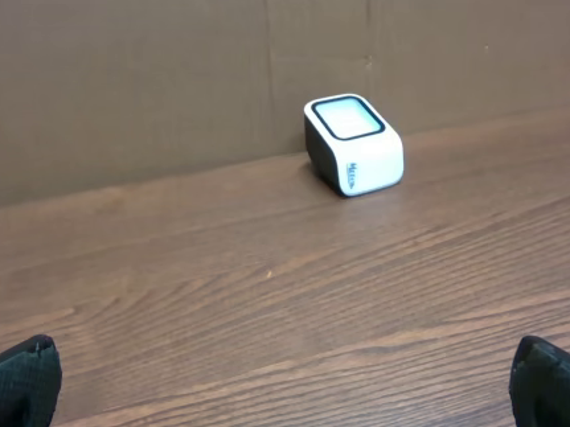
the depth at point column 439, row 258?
Maybe 40.4 centimeters.
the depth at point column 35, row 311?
Maybe 38.3 centimeters.
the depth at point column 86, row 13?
Maybe 51.3 centimeters.
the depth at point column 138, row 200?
Maybe 56.1 centimeters.
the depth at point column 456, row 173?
Maybe 55.1 centimeters.
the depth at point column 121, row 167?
Maybe 60.8 centimeters.
